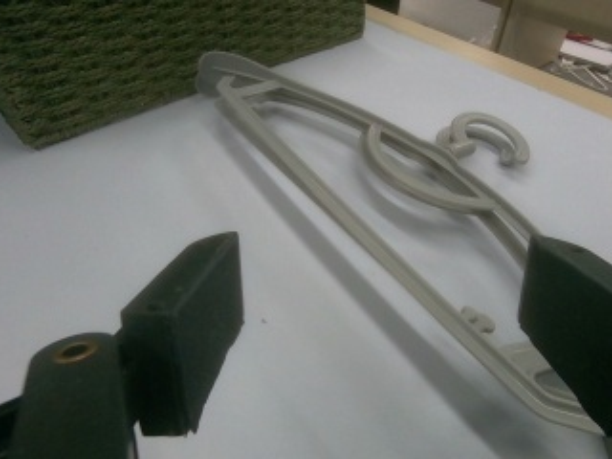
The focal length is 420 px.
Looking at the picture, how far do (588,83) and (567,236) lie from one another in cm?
205.0

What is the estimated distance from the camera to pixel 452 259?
9.99 inches

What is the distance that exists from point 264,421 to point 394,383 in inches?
2.51

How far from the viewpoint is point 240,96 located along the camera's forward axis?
1.085 ft

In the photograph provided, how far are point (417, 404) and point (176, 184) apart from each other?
0.726 feet

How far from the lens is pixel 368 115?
0.323 m

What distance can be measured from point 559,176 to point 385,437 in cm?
24.6

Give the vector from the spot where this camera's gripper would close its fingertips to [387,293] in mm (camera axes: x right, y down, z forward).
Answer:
(28, 30, 126)

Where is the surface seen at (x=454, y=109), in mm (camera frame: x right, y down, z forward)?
(140, -113, 381)

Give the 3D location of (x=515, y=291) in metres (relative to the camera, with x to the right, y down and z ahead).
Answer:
(0.124, 0.037, 0.234)

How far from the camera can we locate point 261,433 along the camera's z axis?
0.187m

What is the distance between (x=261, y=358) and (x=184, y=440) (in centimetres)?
4.9

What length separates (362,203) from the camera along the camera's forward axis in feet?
0.961

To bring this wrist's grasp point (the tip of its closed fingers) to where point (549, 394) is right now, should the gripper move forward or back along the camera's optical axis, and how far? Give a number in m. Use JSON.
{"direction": "forward", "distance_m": 0.052}

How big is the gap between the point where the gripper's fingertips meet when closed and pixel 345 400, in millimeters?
113

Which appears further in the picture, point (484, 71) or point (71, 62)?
point (484, 71)

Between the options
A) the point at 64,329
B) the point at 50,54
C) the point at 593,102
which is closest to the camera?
the point at 64,329

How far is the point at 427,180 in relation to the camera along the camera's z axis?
30.9 centimetres

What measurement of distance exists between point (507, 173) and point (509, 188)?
0.061 ft

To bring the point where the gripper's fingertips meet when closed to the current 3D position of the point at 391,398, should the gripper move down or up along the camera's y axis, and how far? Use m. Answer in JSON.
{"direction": "down", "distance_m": 0.074}

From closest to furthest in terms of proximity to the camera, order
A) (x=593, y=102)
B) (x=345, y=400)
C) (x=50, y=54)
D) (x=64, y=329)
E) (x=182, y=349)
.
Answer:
(x=182, y=349)
(x=345, y=400)
(x=64, y=329)
(x=50, y=54)
(x=593, y=102)

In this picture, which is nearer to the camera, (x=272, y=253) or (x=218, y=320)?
(x=218, y=320)

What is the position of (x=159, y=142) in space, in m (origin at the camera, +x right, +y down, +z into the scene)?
(-0.118, -0.071, 0.350)

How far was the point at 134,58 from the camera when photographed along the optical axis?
0.354 meters

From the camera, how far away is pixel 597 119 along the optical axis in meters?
0.366

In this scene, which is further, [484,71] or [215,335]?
[484,71]

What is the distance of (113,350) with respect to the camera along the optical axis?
0.213ft
